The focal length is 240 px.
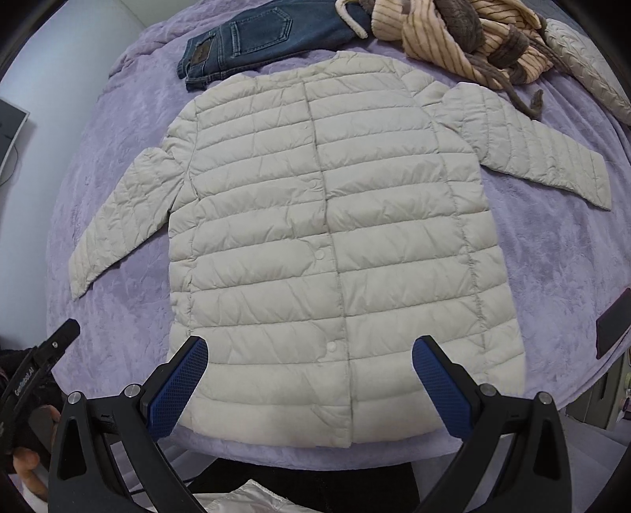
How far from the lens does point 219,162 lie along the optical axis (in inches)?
11.29

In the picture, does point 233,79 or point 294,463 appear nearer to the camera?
point 294,463

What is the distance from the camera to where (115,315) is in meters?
0.317

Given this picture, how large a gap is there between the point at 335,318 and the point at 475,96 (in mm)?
371

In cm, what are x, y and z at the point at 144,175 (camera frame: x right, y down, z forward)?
(-27.3, -15.3, 31.0)

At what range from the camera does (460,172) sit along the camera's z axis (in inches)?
8.85

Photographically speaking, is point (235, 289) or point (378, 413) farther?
point (235, 289)

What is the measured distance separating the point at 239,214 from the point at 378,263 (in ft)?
0.526

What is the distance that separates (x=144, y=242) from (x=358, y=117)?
364 mm

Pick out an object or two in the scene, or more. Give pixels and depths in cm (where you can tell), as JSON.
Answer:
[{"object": "cream quilted puffer jacket", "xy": [327, 245], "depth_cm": 24.3}, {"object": "purple bedspread", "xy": [118, 138]}]

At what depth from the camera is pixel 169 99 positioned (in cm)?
37.4

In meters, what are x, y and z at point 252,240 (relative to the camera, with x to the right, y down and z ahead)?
(-0.061, -0.030, 0.253)

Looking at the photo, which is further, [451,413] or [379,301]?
[379,301]

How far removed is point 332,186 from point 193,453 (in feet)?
1.362

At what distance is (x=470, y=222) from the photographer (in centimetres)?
21.5

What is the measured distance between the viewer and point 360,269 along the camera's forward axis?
0.763ft

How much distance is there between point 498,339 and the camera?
191 mm

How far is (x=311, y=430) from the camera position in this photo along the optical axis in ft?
0.647
